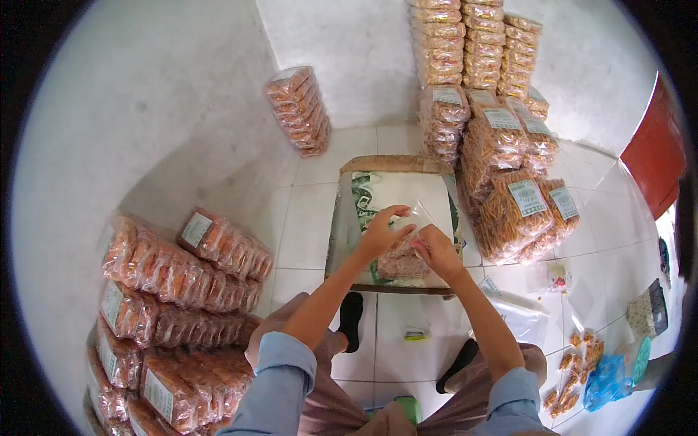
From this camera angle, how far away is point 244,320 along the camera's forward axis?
709mm

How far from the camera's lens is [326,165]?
42.41 inches

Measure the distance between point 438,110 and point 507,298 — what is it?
69.5 cm

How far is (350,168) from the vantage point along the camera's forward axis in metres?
0.75

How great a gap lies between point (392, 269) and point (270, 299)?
1.727ft

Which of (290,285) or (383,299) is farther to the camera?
(290,285)

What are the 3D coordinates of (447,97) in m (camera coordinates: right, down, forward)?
(0.310, -0.423, 0.593)

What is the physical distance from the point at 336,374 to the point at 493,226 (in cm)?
70.7

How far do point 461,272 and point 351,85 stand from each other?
3.291 feet

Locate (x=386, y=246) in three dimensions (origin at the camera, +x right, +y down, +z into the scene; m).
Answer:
(0.063, 0.036, 0.403)

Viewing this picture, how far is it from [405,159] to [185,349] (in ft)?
2.94

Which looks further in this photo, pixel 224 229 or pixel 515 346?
pixel 224 229

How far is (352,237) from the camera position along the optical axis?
668mm

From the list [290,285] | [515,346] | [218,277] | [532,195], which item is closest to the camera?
[515,346]

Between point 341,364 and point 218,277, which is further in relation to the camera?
point 341,364

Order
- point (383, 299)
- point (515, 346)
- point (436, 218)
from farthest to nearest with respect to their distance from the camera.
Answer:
point (383, 299) → point (436, 218) → point (515, 346)

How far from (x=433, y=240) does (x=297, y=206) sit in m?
0.71

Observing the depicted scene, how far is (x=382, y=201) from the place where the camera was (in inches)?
27.31

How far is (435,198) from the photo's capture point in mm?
668

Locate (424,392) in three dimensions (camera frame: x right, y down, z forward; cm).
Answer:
(23.7, 54.2, 55.0)

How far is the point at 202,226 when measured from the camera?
54.0cm

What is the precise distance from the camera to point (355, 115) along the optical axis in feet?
3.59

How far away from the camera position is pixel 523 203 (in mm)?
453
